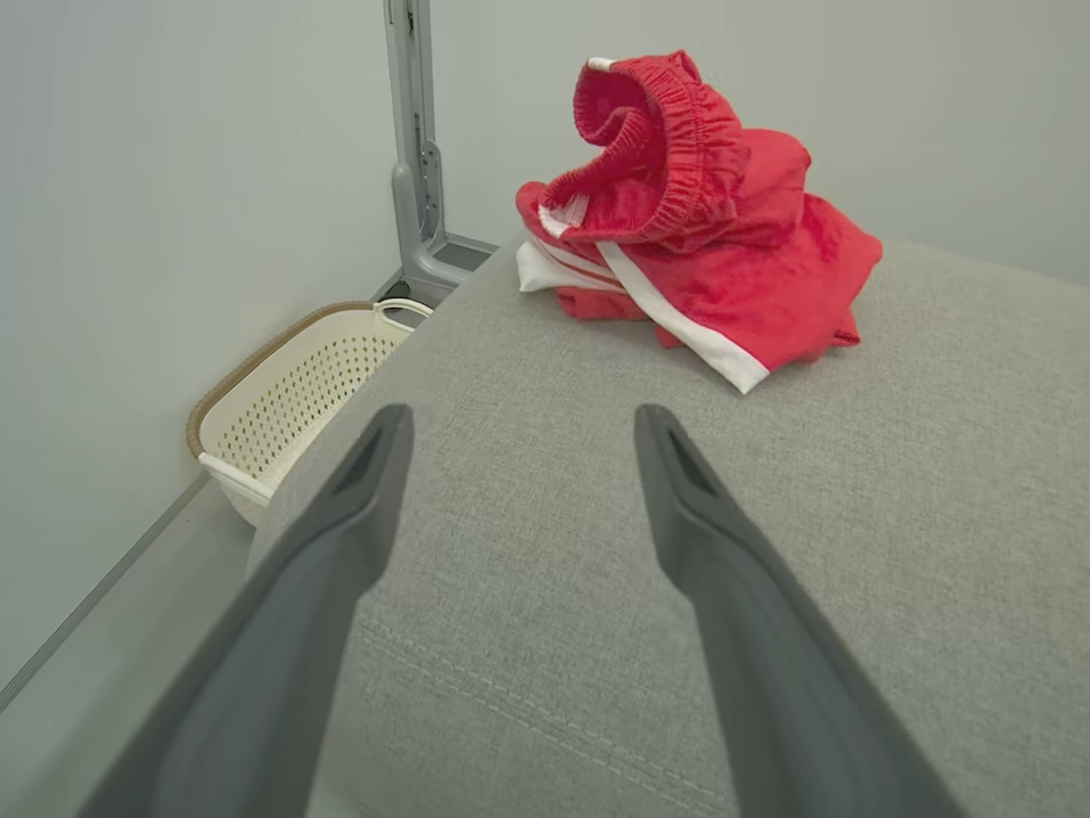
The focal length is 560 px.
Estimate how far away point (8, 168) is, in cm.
36.4
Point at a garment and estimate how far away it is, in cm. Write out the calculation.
Location: (685, 240)
Edge pixels: (588, 163), (852, 299)
Size in the image = sqrt((852 - 588)^2 + (299 - 163)^2) = 297 px
Physical size ≈ 16.9 cm
Distance from the camera = focal length * physical size / size in the image = 560 * 16.9 / 297 = 31.9 cm
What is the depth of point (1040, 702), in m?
0.21
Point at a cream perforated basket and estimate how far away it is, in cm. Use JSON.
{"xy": [264, 411], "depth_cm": 65.6}
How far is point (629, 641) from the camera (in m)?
0.23
